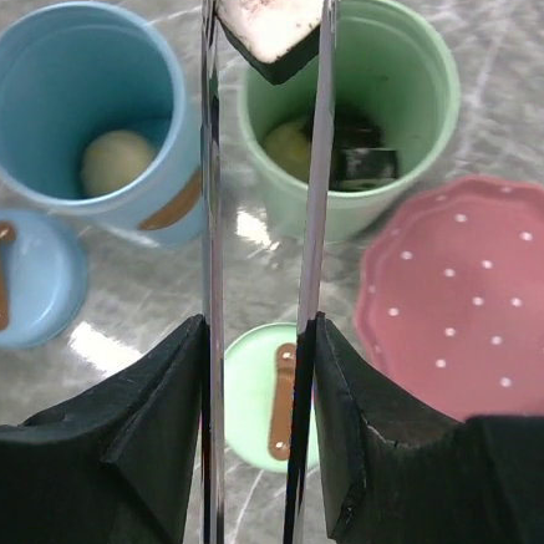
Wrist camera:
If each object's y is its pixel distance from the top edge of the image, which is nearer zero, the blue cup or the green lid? the blue cup
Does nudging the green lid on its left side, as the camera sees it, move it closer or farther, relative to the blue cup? farther
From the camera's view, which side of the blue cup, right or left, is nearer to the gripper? right
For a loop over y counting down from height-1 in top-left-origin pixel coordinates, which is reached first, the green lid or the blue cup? the green lid
